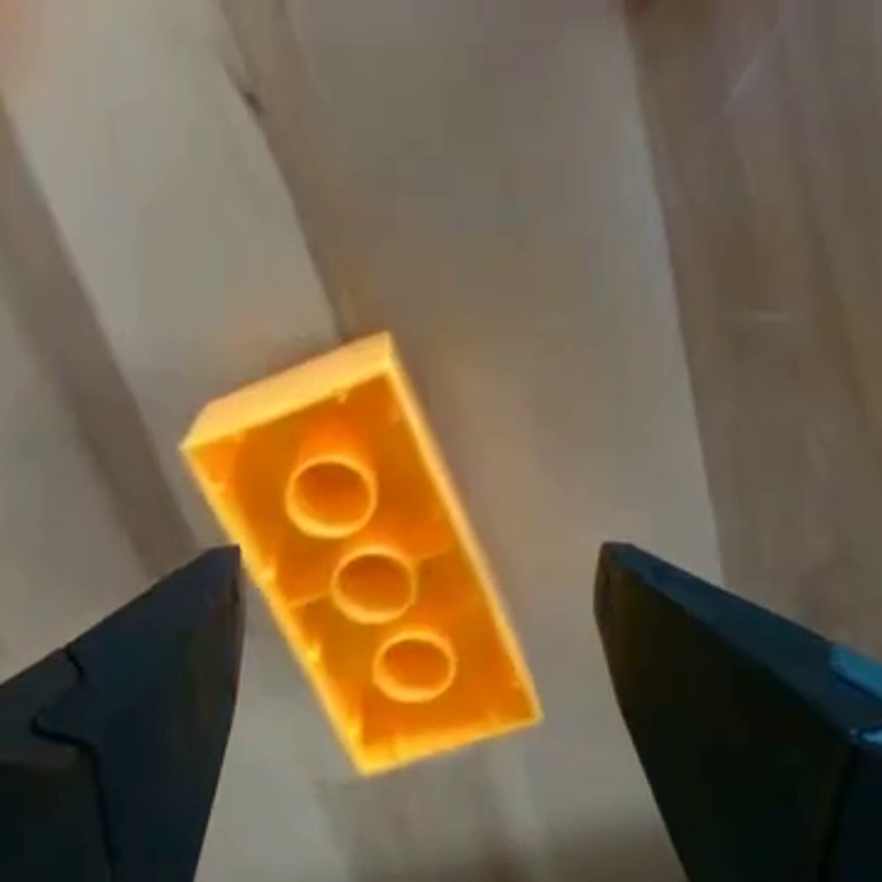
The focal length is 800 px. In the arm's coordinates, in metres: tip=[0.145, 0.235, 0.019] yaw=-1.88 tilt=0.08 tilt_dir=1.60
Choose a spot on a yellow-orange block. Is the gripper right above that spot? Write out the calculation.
Yellow-orange block: pixel (363, 552)
Going straight down, the gripper lands at: (429, 542)
Offset right in the picture ≈ -0.009 m
Offset up in the picture ≈ 0.000 m
Picture right, in the arm's axes = (cos(yaw), sin(yaw)) = (cos(-1.88), sin(-1.88)) = (-0.304, -0.953)
Picture up, in the arm's axes = (-sin(yaw), cos(yaw)) = (0.953, -0.304)
Move = offset right × picture right + offset up × picture up = -0.009 × (-0.304, -0.953) + 0.000 × (0.953, -0.304) = (0.003, 0.009) m
New position = tip + move = (0.145, 0.235) + (0.003, 0.009) = (0.148, 0.244) m
Distance to move = √(0.003² + 0.009²) = 0.009 m
Lined up (within 0.02 m)? 0.009 < 0.02, so yes
